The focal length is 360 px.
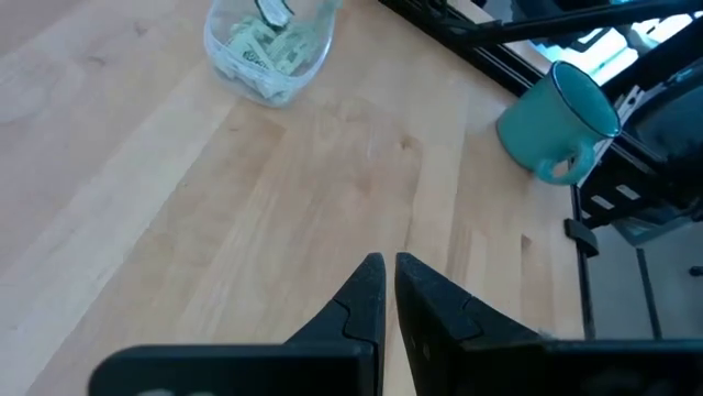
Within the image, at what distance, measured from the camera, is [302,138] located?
0.322 m

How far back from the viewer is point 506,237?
38.7 cm

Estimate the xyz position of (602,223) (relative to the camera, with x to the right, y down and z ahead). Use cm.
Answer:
(47.9, 4.2, 68.0)

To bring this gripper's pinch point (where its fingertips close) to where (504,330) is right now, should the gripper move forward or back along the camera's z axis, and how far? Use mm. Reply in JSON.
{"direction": "back", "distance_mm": 49}

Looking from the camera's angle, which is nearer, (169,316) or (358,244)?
(169,316)

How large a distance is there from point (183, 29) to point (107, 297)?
23.6cm

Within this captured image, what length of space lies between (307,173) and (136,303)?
0.157 m

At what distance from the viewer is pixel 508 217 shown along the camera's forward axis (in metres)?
0.402

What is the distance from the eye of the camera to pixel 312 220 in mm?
290

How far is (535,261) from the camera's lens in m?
0.391

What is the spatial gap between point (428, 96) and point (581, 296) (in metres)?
0.292

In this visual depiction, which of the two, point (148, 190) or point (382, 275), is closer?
point (382, 275)

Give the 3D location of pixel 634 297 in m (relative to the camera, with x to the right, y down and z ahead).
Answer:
(1.732, 0.591, 2.175)

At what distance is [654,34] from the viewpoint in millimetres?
461

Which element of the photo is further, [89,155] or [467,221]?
[467,221]

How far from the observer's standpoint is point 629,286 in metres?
2.203

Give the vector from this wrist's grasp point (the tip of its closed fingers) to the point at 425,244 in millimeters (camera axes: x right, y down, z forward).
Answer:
(56, 21, 221)

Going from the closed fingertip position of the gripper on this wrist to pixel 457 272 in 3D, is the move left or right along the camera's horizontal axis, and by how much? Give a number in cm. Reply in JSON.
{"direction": "right", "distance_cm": 8.7}

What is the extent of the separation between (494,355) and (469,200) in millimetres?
356

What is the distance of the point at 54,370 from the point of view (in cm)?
18.3

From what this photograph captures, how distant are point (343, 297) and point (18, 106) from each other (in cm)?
27.8

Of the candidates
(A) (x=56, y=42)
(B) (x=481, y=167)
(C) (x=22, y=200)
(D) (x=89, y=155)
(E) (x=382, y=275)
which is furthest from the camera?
(B) (x=481, y=167)

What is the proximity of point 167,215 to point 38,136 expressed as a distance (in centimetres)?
9.3

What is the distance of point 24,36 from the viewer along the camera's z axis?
250 millimetres

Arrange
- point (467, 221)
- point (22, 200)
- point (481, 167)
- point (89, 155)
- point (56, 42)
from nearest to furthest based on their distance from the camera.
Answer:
point (22, 200)
point (89, 155)
point (56, 42)
point (467, 221)
point (481, 167)

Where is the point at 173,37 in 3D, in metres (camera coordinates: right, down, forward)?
(-0.157, -0.142, 0.306)

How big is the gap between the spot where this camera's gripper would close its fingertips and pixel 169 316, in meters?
0.171
